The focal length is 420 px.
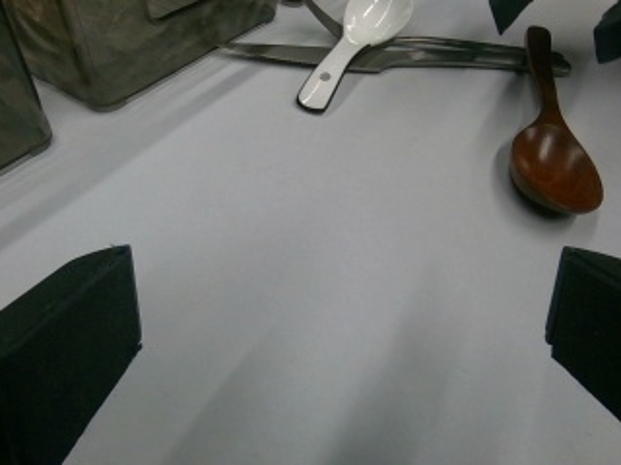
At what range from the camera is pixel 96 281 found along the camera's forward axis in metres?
0.07

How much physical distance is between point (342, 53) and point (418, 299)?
0.15 meters

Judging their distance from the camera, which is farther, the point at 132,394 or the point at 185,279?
the point at 185,279

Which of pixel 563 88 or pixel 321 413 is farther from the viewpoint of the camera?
pixel 563 88

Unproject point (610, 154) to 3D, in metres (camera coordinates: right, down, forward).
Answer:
(0.166, -0.043, 0.233)

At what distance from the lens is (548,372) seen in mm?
145

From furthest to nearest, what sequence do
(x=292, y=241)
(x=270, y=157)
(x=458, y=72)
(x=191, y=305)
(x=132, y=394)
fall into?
(x=458, y=72) → (x=270, y=157) → (x=292, y=241) → (x=191, y=305) → (x=132, y=394)

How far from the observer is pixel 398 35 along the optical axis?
293mm

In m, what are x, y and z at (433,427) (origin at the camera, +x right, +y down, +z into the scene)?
(0.038, 0.060, 0.129)

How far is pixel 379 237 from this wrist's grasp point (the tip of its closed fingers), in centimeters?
6.3

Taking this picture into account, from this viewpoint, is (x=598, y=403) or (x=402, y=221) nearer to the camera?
(x=598, y=403)

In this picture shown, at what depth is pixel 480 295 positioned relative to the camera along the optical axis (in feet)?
0.53

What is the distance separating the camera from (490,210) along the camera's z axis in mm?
193

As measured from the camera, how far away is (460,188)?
7.83 inches

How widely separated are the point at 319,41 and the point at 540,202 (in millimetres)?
168

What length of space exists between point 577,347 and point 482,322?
80 millimetres

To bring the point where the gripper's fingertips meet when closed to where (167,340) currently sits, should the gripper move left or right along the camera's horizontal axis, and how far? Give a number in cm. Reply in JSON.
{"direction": "left", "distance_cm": 5.4}

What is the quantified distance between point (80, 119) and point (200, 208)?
81 millimetres

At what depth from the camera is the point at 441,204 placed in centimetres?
19.1

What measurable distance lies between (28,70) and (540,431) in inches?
8.68

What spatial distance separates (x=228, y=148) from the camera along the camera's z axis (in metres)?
0.20

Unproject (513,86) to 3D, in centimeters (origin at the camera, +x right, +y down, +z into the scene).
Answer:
(12.8, -9.3, 26.6)

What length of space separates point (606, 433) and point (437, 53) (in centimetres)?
22.5

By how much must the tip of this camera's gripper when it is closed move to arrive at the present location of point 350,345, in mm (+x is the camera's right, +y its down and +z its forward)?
(5, 31, 28)

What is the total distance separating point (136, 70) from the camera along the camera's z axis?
0.20 m

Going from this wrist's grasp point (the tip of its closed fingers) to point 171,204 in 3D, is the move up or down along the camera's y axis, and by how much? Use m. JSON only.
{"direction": "up", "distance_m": 0.019}

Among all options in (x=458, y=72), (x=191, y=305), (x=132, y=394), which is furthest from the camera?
(x=458, y=72)
